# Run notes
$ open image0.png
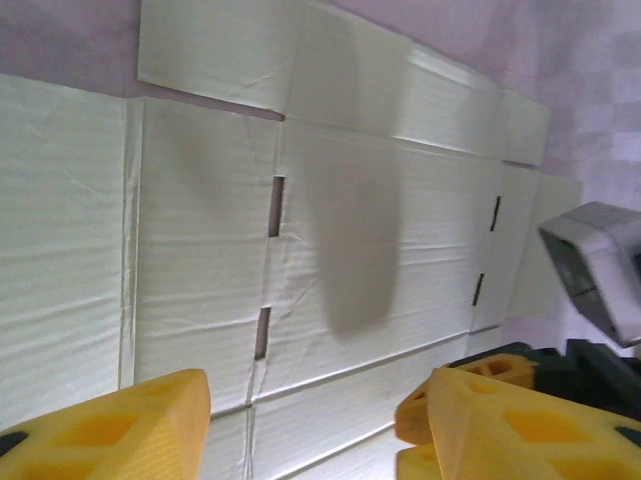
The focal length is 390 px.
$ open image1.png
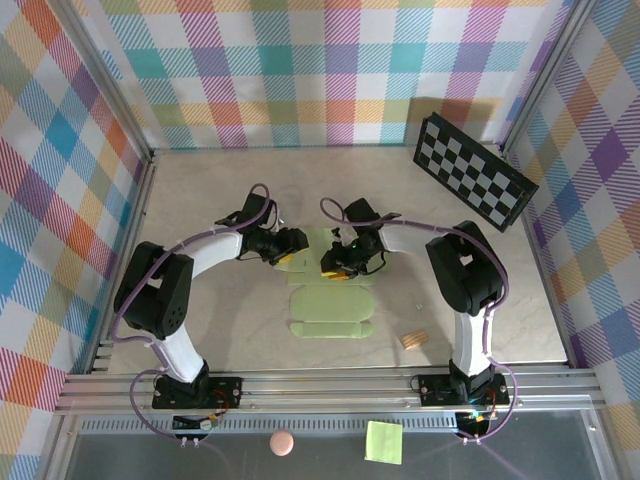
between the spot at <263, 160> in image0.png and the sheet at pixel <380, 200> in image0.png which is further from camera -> Farther: the sheet at pixel <380, 200> in image0.png
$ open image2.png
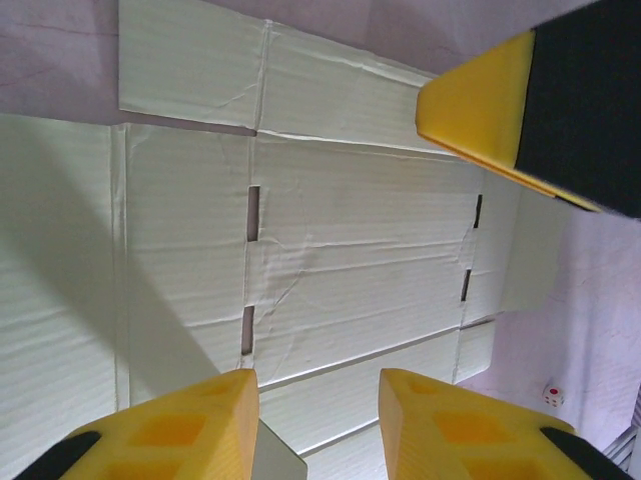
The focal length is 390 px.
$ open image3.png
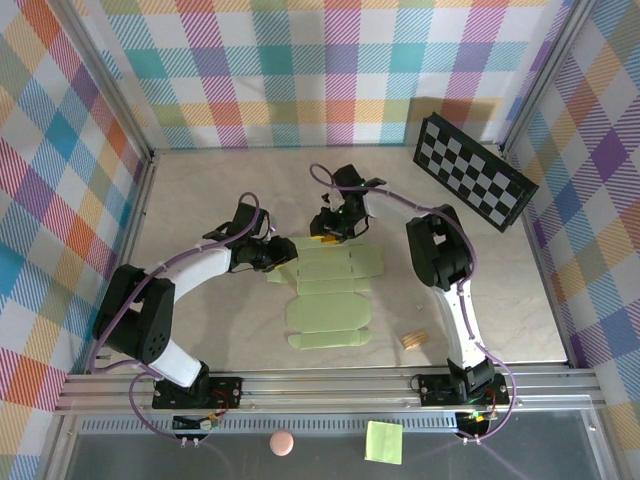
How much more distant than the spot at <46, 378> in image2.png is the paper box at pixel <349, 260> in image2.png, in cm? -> That's about 6.3 centimeters.
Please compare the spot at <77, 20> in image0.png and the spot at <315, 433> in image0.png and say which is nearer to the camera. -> The spot at <77, 20> in image0.png is in front.
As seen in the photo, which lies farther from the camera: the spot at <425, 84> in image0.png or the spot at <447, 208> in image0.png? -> The spot at <447, 208> in image0.png sits farther back.
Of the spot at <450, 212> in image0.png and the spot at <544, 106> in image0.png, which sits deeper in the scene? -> The spot at <544, 106> in image0.png is more distant.
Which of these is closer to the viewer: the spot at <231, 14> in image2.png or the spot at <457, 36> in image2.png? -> The spot at <231, 14> in image2.png is the nearer one.
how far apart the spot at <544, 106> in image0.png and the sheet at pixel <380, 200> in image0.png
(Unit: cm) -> ~14.4 centimeters
